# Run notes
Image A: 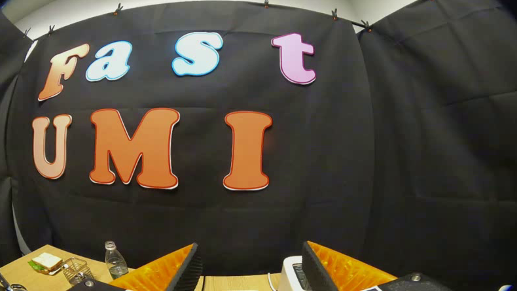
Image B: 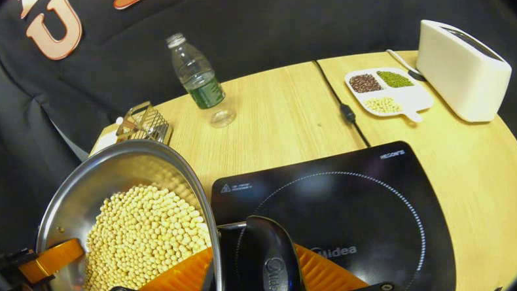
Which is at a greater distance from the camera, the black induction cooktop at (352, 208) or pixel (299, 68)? pixel (299, 68)
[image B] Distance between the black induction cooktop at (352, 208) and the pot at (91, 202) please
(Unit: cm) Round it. 33
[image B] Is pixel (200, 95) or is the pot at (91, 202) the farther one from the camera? pixel (200, 95)
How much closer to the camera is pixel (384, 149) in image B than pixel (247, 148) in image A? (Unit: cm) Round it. 39
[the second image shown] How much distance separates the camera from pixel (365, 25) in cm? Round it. 44
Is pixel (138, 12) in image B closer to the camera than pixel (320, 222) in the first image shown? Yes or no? Yes.
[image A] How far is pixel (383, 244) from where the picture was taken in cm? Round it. 59
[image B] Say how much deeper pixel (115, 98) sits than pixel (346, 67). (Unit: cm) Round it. 12
